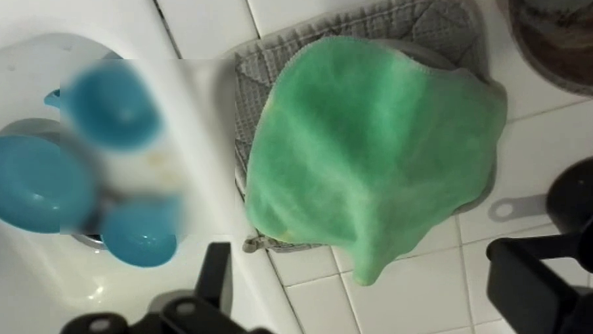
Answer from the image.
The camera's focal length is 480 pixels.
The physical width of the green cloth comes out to 6.8in.
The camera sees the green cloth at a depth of 11.9in.
